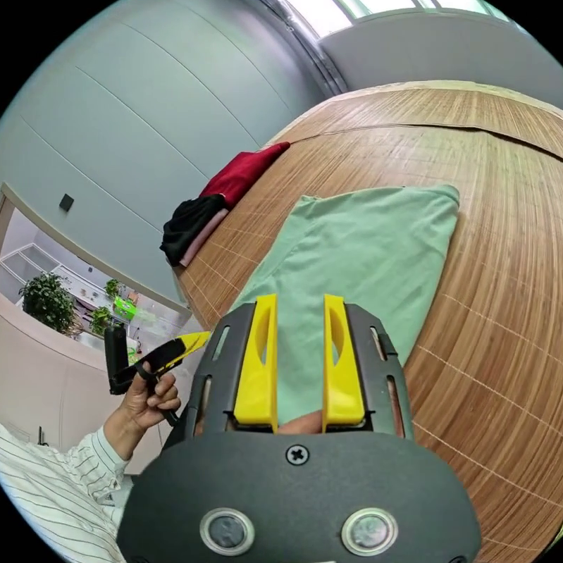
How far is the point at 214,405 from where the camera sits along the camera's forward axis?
0.059 metres

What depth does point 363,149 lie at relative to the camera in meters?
0.503

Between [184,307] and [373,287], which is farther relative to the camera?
[184,307]

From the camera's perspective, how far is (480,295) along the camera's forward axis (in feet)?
0.547

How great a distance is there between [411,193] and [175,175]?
1795mm

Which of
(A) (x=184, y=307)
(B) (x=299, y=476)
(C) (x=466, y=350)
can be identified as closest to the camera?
(B) (x=299, y=476)

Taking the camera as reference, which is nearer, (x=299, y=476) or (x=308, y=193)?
(x=299, y=476)

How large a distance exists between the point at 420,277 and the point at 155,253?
1.888 metres

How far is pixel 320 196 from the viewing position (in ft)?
1.545

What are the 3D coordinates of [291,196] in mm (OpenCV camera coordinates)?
(24, -251, 557)

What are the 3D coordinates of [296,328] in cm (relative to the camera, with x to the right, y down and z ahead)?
(2.1, 6.9, 28.6)

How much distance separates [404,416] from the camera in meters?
0.049

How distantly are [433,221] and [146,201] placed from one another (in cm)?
186.1

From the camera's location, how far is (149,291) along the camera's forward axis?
5.336 feet

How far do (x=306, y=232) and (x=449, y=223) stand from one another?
25.4 cm

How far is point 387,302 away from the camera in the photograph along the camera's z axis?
23.3 cm

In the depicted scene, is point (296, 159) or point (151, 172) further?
point (151, 172)

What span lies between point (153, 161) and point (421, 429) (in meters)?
2.042

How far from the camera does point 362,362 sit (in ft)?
0.230

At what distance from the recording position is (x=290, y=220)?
41.2cm

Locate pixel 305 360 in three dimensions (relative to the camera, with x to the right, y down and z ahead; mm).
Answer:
(32, 110, 260)

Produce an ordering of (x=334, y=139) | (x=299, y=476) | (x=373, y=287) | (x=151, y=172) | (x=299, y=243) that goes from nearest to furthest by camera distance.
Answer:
(x=299, y=476) < (x=373, y=287) < (x=299, y=243) < (x=334, y=139) < (x=151, y=172)

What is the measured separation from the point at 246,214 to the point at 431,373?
2.204ft
